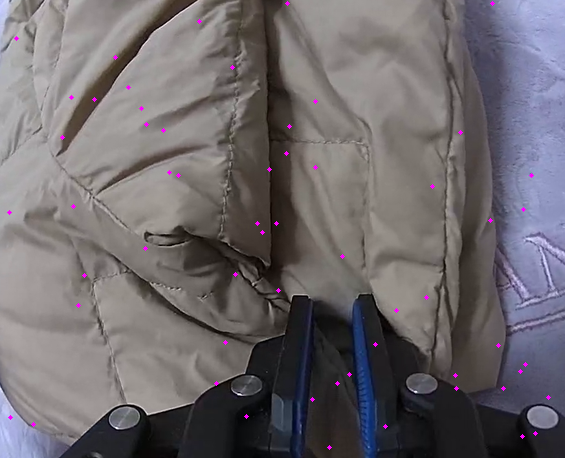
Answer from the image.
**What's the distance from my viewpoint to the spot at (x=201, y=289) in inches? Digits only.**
4.5

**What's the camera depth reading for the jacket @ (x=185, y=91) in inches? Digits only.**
4.4

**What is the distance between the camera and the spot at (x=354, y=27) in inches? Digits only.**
4.3

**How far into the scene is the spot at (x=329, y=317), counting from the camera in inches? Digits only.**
4.7

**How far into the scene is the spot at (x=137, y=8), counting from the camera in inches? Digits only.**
4.6

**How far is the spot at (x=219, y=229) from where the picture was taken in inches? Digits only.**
4.2

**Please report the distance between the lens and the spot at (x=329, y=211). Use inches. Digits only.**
4.7

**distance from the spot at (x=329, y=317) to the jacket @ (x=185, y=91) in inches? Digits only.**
3.1

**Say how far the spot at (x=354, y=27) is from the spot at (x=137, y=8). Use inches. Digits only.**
2.9

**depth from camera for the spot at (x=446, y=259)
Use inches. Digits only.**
4.0

